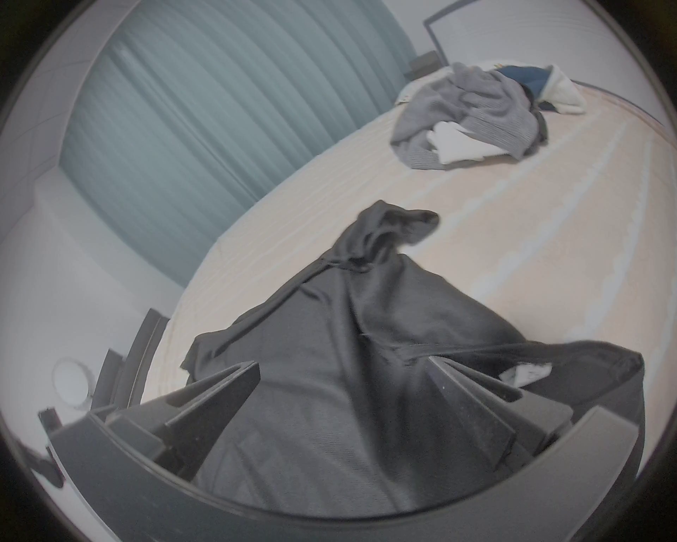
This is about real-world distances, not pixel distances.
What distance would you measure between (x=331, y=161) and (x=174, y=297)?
2.419 meters

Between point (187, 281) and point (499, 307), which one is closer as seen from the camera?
point (499, 307)

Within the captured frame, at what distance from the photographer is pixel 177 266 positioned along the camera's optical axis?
1727 mm

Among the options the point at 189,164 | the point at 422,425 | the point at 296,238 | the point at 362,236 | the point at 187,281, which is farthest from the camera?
the point at 187,281

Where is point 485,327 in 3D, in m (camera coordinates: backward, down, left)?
(-0.097, 0.037, -0.097)

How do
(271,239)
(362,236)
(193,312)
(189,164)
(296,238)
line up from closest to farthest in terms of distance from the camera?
1. (362,236)
2. (296,238)
3. (271,239)
4. (193,312)
5. (189,164)

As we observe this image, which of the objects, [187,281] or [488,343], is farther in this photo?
[187,281]

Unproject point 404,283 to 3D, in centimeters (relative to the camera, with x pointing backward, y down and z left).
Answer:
(-15.4, 1.0, -5.8)

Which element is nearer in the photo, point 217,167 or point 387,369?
point 387,369

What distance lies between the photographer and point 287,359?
0.575ft

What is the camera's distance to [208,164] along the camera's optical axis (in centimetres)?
113.9

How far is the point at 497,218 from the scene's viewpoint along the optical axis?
0.131 metres

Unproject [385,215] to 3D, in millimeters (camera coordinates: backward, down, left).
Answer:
(-167, -53, -45)

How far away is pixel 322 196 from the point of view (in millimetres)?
412

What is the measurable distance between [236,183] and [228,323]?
1428 mm

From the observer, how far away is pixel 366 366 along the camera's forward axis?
0.129 metres

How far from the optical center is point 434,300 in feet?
0.421

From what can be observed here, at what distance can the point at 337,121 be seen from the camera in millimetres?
1090

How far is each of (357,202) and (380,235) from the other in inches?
6.04

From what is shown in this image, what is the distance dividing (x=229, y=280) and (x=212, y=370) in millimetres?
255

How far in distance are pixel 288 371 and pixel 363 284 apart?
114 millimetres

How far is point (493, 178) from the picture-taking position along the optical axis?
15.9cm
